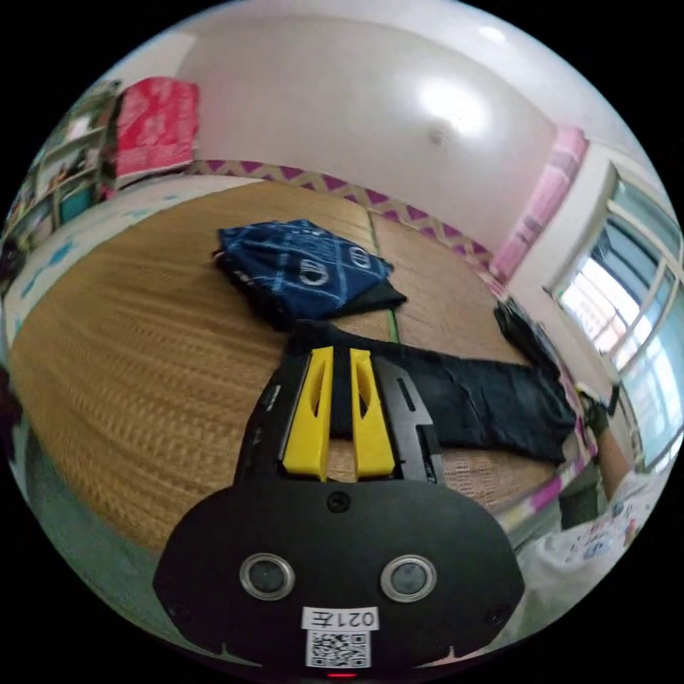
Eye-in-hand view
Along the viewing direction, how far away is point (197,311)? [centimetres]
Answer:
approx. 29 centimetres
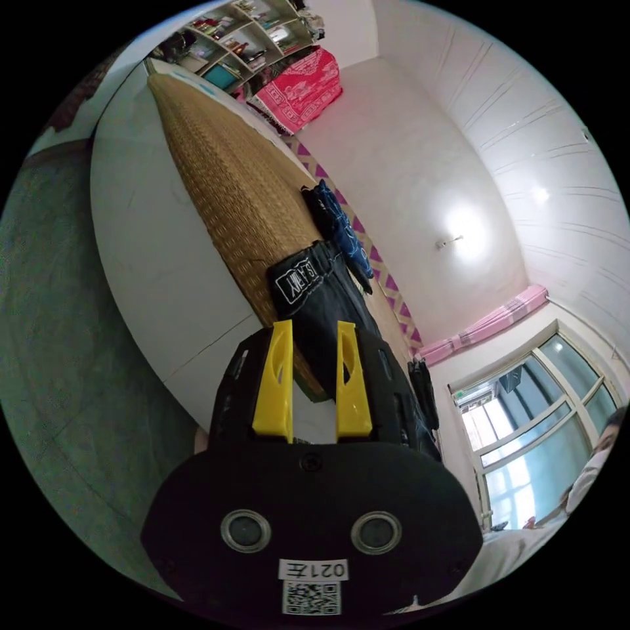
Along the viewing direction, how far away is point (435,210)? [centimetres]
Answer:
approx. 176 centimetres
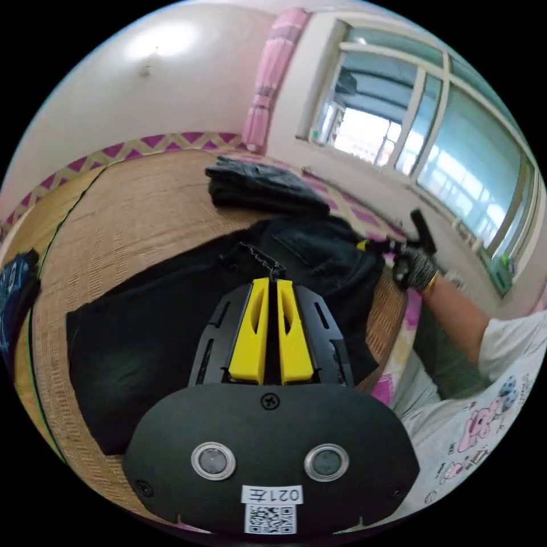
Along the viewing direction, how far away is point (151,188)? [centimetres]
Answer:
approx. 45 centimetres
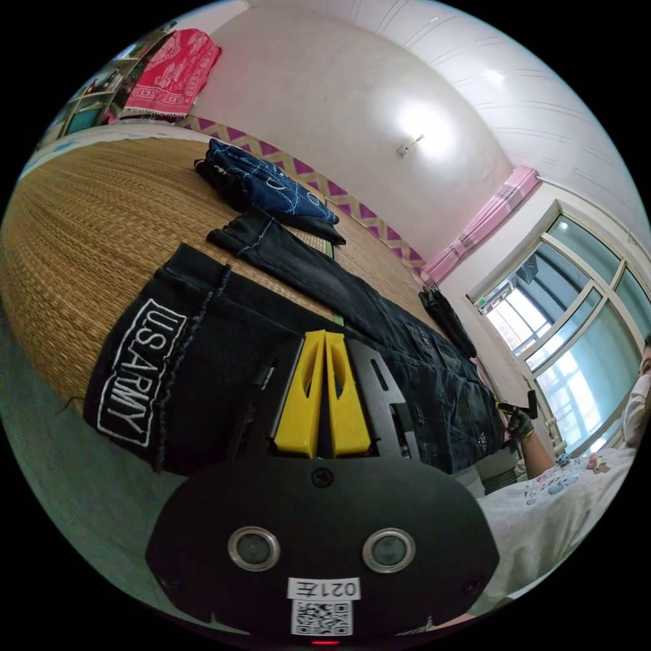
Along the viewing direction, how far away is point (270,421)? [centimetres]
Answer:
approx. 7 centimetres
